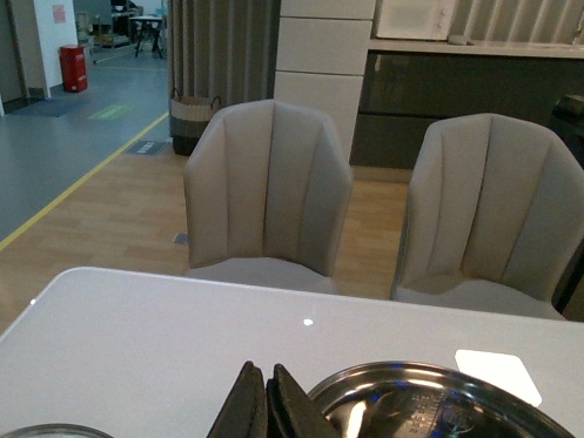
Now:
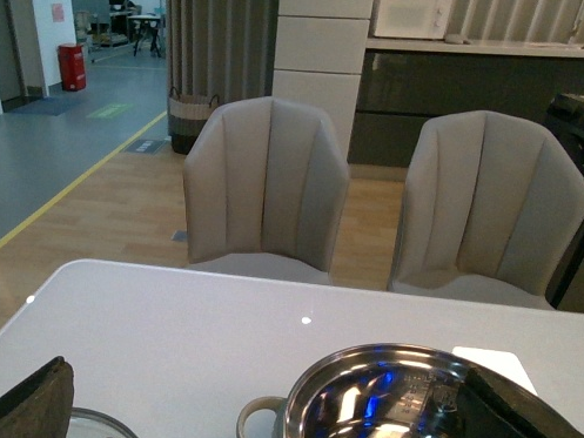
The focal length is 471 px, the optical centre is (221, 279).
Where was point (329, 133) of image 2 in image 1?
[332, 135]
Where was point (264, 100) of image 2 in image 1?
[266, 103]
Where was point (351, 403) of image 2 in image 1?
[358, 422]
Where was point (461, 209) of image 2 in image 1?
[466, 213]
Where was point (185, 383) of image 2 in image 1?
[184, 397]
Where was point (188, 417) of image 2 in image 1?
[188, 433]
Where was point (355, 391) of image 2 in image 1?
[361, 410]
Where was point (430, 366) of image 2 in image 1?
[441, 386]
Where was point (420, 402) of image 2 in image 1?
[428, 422]
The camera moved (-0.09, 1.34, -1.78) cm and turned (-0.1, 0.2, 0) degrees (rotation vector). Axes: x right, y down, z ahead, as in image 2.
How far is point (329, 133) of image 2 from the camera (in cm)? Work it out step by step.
In image 1: (332, 135)
Lens distortion: small
Without the rotation = (332, 135) rotated by (0.1, -0.2, 0) degrees = (330, 134)
Parallax in x = 330 - 329 = 1 px, too small to triangulate
Depth ≈ 131.5 cm
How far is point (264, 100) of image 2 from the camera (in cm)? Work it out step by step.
In image 1: (266, 103)
Lens distortion: small
Without the rotation = (266, 103) rotated by (0.1, -0.2, 0) degrees = (264, 102)
Parallax in y = 102 - 100 = 2 px, too small to triangulate
Depth ≈ 137.4 cm
